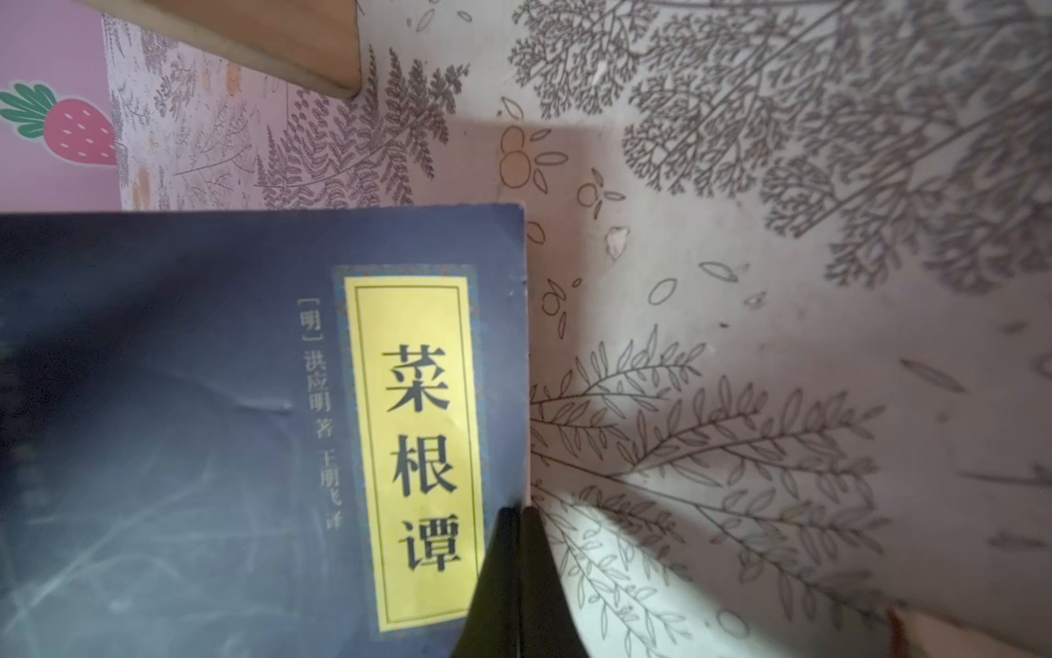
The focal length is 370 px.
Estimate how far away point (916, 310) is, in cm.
6.3
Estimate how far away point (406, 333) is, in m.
0.08
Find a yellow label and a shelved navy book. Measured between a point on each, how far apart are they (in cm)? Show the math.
Yellow label: pixel (407, 313), depth ~ 8.3 cm
Shelved navy book: pixel (264, 409), depth ~ 8.2 cm
Difference across the image ~ 3.7 cm
Depth difference = 8.3 - 8.2 = 0.1 cm
Straight-line distance = sqrt(difference across the image**2 + depth difference**2) = sqrt(3.7**2 + 0.1**2) = 3.7 cm
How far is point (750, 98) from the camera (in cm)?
7.3
